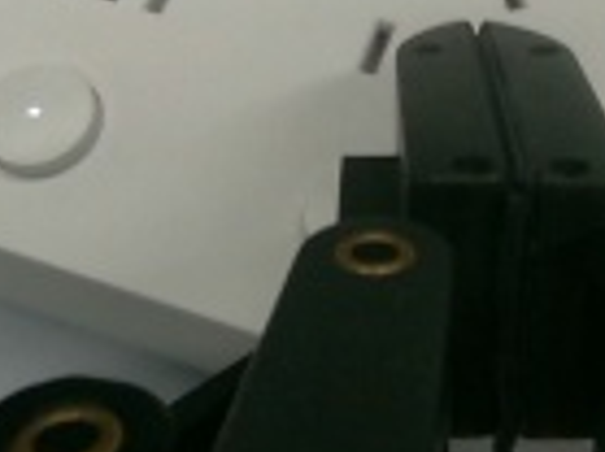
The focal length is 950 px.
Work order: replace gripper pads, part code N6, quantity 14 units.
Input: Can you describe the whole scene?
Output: A black gripper with brass-coloured rings at its joints fills much of the lower and right parts of the photo. Behind it is a pale surface with a round white item on the left and a few small dark marks. The picture is somewhat blurry and dim.
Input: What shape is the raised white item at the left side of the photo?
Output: It is round, like a low disc or dome.
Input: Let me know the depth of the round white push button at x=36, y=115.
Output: About 0.123 meters.
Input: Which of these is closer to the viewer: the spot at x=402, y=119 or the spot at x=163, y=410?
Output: The spot at x=163, y=410.
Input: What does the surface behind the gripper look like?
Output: It is a plain, pale, smooth surface with a few small dark marks on it.
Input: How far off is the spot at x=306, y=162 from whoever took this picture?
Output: About 0.119 meters.
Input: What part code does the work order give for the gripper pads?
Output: N6
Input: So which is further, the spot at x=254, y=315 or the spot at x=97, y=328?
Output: The spot at x=97, y=328.
